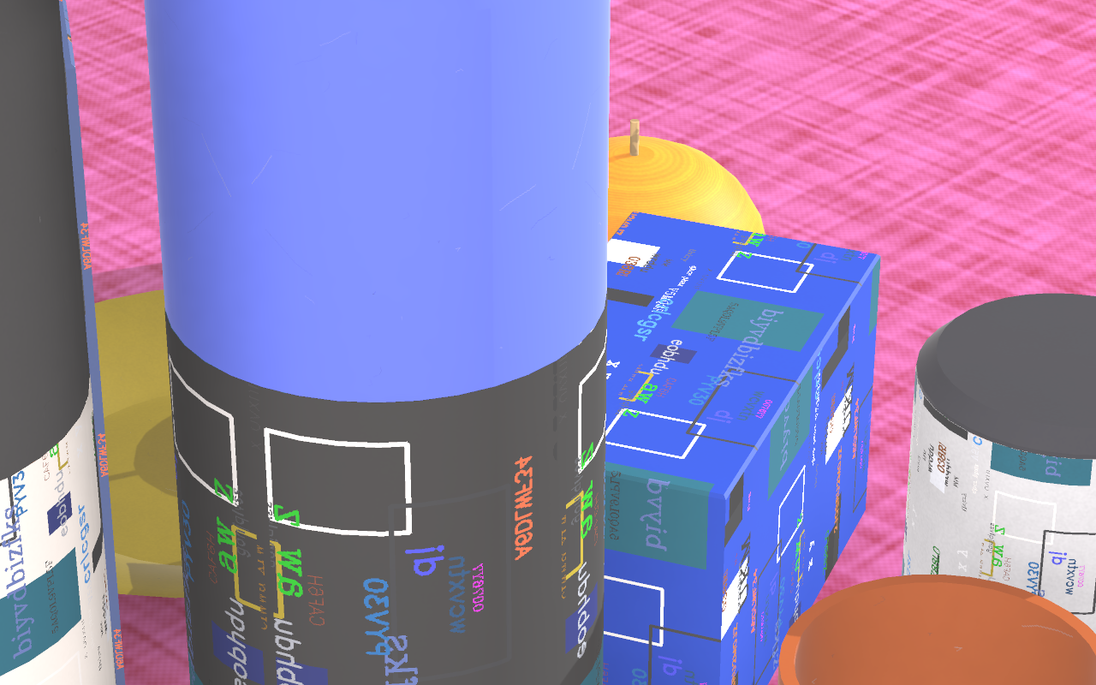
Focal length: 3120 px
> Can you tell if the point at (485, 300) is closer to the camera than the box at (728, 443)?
Yes
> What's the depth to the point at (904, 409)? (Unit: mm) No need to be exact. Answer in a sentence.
The estimated depth of the point at (904, 409) from the camera is 886 mm.
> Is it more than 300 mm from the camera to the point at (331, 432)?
Yes
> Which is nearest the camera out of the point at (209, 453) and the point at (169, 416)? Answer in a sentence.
Measured from the camera, the closer of the point at (209, 453) and the point at (169, 416) is the point at (209, 453).
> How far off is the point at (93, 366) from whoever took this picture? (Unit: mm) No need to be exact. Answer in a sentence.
The depth of the point at (93, 366) is 692 mm.
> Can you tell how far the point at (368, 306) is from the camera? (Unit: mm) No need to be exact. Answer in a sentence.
Seen from the camera, the point at (368, 306) lies at a depth of 575 mm.
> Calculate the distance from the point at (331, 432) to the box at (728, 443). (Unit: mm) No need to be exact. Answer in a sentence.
The distance of the point at (331, 432) from the box at (728, 443) is about 154 mm.
